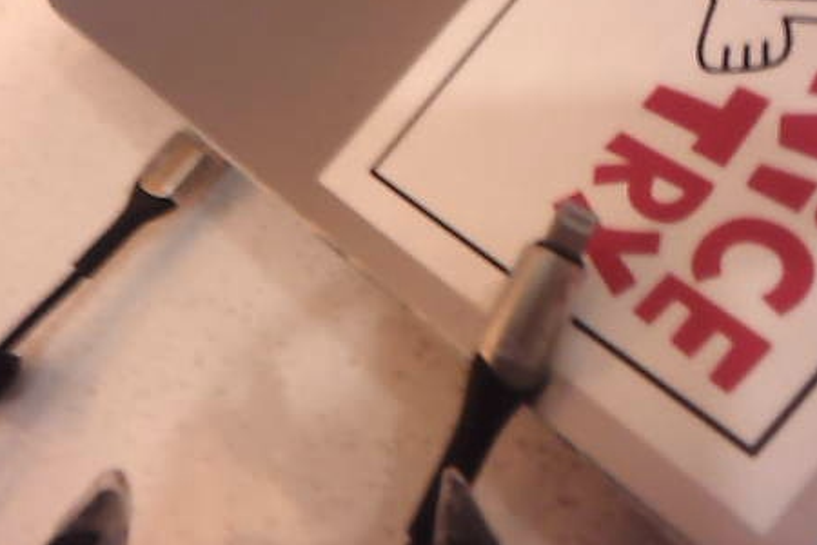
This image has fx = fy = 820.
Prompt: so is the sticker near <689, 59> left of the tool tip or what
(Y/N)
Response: N

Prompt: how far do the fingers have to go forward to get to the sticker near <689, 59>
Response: 5.8 centimeters forward.

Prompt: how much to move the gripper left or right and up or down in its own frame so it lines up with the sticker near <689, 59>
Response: 6.1 centimeters right / 3.4 centimeters up.

